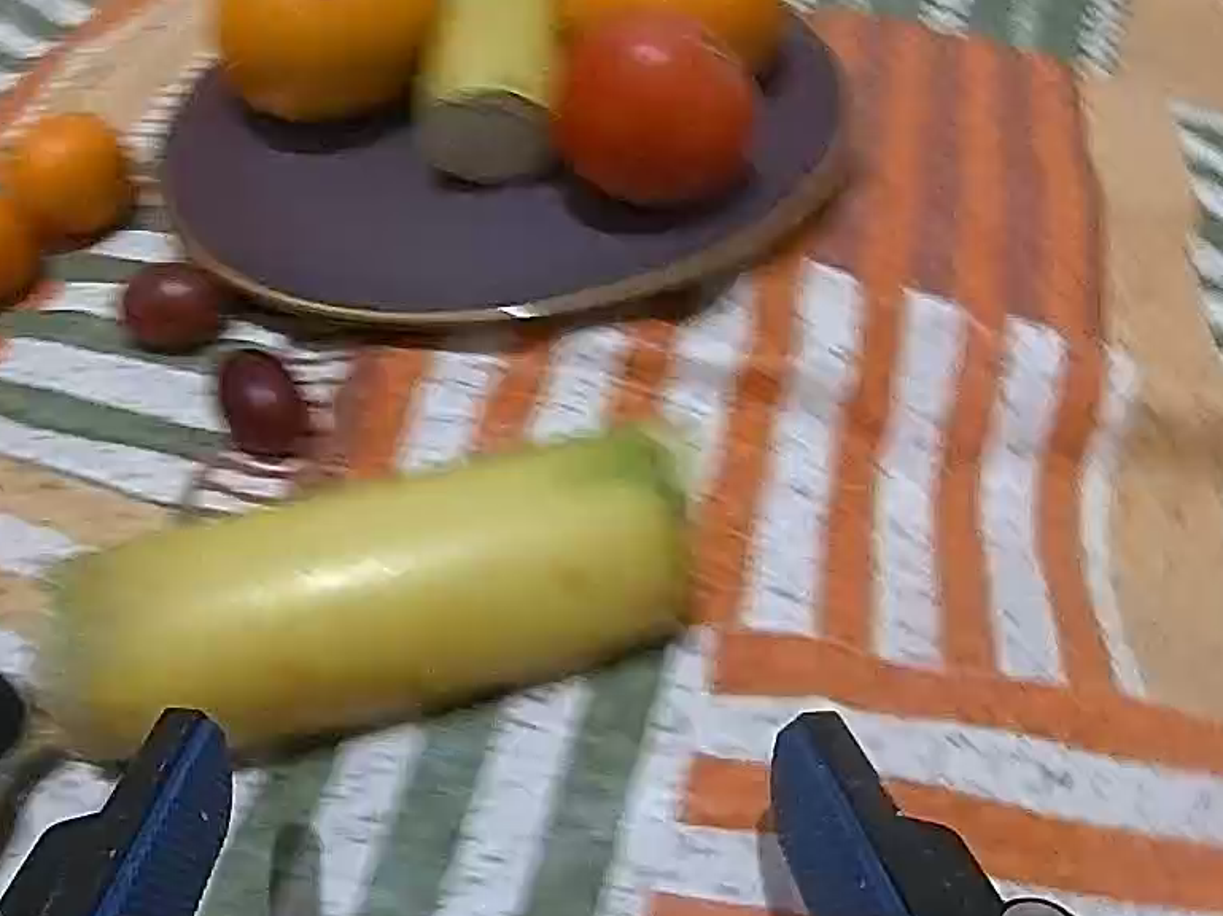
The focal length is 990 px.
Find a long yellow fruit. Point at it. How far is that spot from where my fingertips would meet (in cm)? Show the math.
Where the fingertips would meet: pixel (503, 761), depth ~ 12.9 cm
Long yellow fruit: pixel (363, 587), depth ~ 14.6 cm
Forward = object depth - fingertip depth = 14.6 - 12.9 = 1.7 cm
Right of the fingertips ~ -2.1 cm
Down from the fingertips ~ -2.2 cm
Distance = sqrt(forward**2 + right**2 + down**2) = sqrt(1.7**2 + (-2.1)**2 + (-2.2)**2) = 3.5 cm
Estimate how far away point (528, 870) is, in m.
0.143
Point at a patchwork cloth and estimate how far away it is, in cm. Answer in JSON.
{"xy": [1001, 388], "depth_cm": 19.1}
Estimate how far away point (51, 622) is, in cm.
14.7
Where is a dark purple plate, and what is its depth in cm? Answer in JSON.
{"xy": [363, 229], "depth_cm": 24.3}
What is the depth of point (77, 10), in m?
0.356
